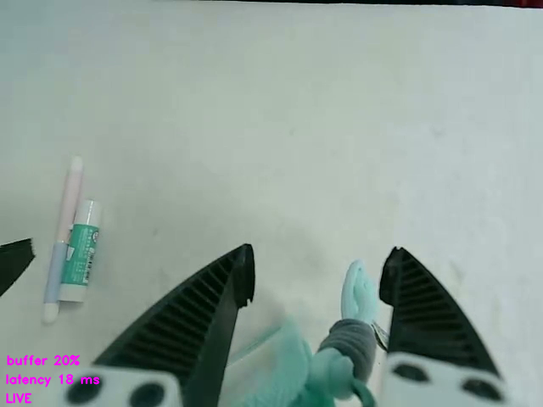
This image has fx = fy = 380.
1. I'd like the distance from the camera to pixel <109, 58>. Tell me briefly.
About 345mm from the camera.
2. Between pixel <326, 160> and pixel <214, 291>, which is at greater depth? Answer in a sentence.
I'd go with pixel <326, 160>.
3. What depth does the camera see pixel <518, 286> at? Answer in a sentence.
Its depth is about 279mm.
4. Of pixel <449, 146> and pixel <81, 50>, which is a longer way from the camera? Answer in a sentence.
Pixel <81, 50> is the farther one.
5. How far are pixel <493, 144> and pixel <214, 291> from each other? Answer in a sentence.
It comes to 278mm.
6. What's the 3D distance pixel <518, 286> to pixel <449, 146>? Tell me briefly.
approx 115mm
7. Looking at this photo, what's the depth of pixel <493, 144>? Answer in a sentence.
It's 301mm away.
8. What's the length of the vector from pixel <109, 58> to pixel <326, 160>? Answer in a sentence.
I'd say 216mm.
